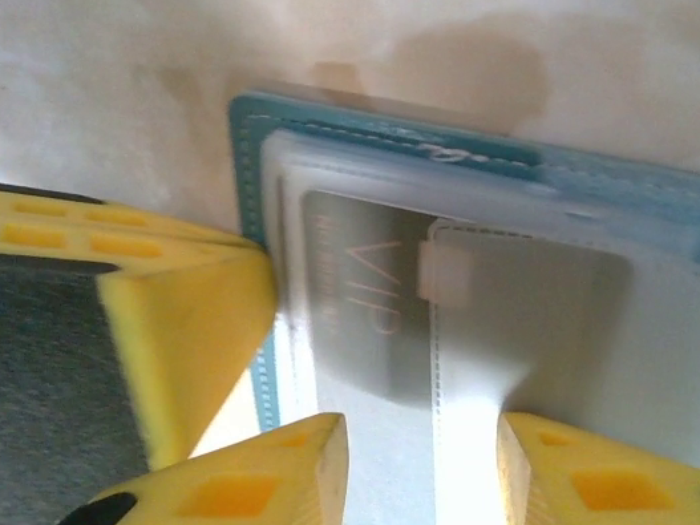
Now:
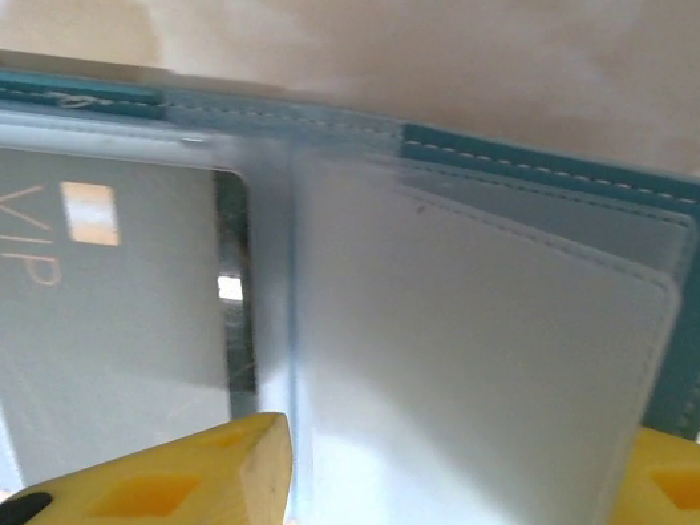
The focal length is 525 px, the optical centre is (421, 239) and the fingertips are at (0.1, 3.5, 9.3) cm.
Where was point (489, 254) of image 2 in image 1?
out of view
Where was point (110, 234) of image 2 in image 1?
[460, 297]
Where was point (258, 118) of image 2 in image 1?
[655, 192]
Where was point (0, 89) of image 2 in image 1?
[372, 137]
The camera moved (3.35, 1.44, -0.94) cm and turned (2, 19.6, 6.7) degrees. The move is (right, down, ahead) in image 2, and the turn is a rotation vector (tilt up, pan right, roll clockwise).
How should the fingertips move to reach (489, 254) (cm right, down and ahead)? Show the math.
Same point in image 1: out of view, so can't triangulate
Depth: about 7.9 cm
Right of the camera = (x - centre x) * depth / focal length = (489 - 421) * 7.9 / 525 = 1.0 cm
Down from the camera = (y - centre y) * depth / focal length = (254 - 239) * 7.9 / 525 = 0.2 cm
From the fingertips = (right, down, depth) - fingertips = (1.0, 0.2, 7.9) - (0.1, 3.5, 9.3) = (0.9, -3.3, -1.4) cm
If I closed now, would that point be between the fingertips? no
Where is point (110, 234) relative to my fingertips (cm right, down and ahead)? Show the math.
Same point in image 1: (460, 297)
Lens distortion: small
With the camera's turn undone = (460, 297) rotated by (-2, -19.6, -6.7) degrees = (285, 324)
Disparity in x = 285 - 110 = 175 px
Pixels from centre = 285 - 421 = -136 px
Depth = (focal length * move right - pixels from centre * move ahead) / disparity = (525 * 3.35 - (-136) * (-0.94)) / 175 = (1758.75 - 127.84) / 175 = 1630.91 / 175 = 9.3 cm
Right of the camera = (x - centre x) * depth / focal length = (110 - 421) * 9.3 / 525 = -5.5 cm
Down from the camera = (y - centre y) * depth / focal length = (234 - 239) * 9.3 / 525 = -0.1 cm
From the fingertips = (right, down, depth) - fingertips = (-5.5, -0.1, 9.3) - (0.1, 3.5, 9.3) = (-5.6, -3.6, 0.0) cm
If I closed now, would that point be between the fingertips? no
